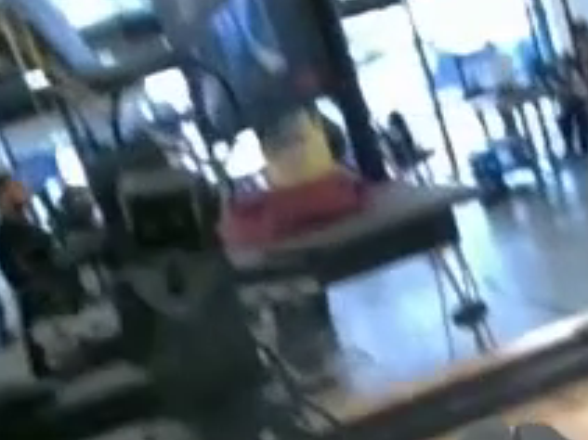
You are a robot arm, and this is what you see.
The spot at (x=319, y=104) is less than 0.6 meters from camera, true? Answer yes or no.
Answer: no
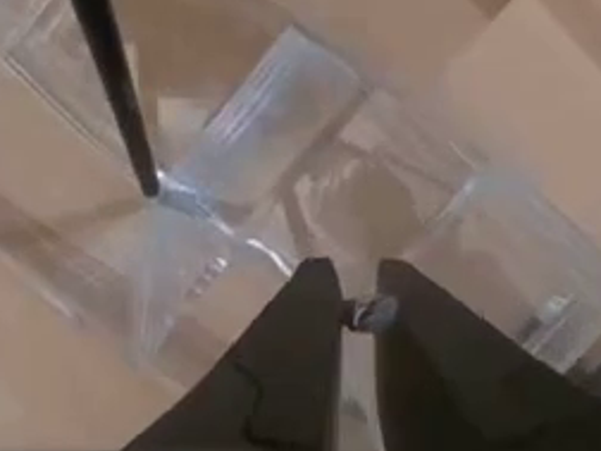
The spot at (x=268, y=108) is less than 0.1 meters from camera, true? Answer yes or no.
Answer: no
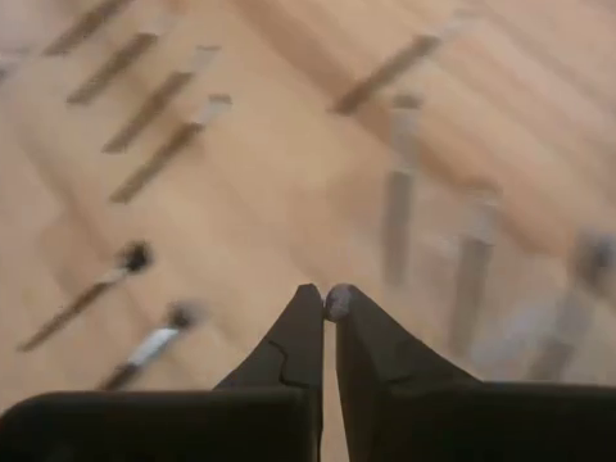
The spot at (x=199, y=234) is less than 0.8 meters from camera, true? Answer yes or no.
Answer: yes
